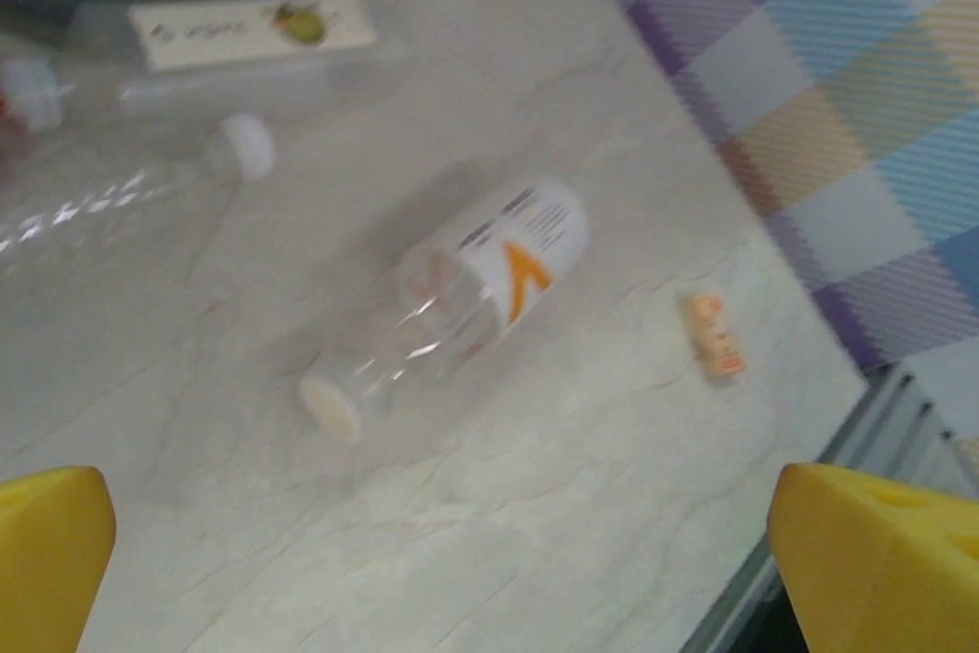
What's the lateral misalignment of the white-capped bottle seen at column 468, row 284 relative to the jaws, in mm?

Approximately 16 millimeters to the right.

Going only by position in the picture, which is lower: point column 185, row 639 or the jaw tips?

In the picture, point column 185, row 639 appears lower than the jaw tips.

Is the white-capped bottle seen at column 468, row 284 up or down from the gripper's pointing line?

It's down in the gripper's frame.

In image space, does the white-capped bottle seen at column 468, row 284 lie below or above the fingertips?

In the photo, the white-capped bottle seen at column 468, row 284 is above the fingertips.

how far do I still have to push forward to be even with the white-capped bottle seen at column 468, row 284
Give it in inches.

Roughly 8.1 inches ahead of the tips.

